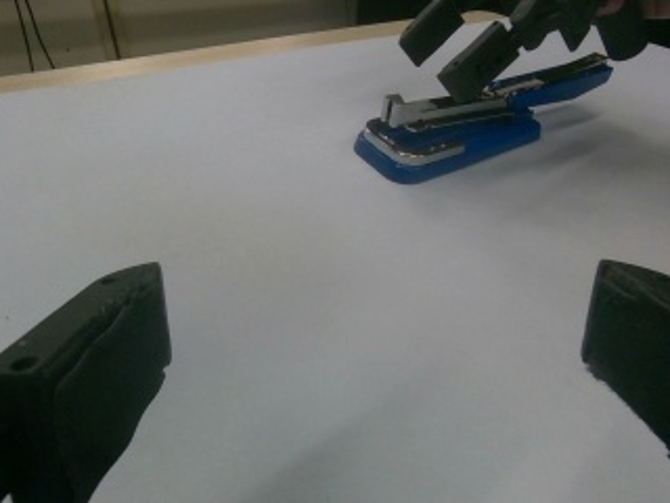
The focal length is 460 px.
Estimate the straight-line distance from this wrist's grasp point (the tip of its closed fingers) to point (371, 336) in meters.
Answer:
0.077

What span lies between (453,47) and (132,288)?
472 mm

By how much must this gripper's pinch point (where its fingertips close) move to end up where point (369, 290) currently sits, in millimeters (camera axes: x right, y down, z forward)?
(7, 10, 91)

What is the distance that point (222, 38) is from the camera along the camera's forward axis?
1.483 metres

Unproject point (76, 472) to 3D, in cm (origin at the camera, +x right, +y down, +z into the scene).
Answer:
(-3.6, 3.1, 6.3)

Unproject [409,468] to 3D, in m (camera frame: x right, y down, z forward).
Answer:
(0.024, 0.070, 0.147)

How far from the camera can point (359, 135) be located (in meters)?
0.297

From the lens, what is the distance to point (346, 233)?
233 mm

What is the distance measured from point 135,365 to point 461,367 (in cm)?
13.4

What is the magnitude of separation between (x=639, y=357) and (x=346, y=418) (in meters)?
0.102

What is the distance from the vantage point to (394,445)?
15.3cm

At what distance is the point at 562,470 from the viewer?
15.1 centimetres

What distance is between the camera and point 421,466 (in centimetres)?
14.8

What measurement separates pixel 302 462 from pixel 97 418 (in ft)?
0.306

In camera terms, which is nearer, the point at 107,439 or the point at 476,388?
the point at 107,439

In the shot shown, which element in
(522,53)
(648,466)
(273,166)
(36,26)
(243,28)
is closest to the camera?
(648,466)

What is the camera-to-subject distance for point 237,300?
19.4 centimetres

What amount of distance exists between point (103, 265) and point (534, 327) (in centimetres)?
19.2

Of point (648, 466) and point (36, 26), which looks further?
point (36, 26)

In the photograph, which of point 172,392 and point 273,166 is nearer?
point 172,392

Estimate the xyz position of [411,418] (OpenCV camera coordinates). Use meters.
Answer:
(0.027, 0.059, 0.160)

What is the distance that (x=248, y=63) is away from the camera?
1.283 ft

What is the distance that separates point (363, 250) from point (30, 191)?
180mm

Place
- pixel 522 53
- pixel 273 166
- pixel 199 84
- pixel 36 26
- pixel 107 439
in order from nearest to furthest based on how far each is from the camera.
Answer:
pixel 107 439
pixel 273 166
pixel 199 84
pixel 522 53
pixel 36 26

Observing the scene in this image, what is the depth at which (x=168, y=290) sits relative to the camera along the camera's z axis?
195 millimetres

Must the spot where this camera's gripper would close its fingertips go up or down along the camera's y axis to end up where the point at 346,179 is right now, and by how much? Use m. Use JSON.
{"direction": "up", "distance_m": 0.050}

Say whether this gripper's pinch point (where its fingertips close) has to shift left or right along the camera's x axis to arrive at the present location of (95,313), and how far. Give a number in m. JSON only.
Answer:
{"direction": "left", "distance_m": 0.045}
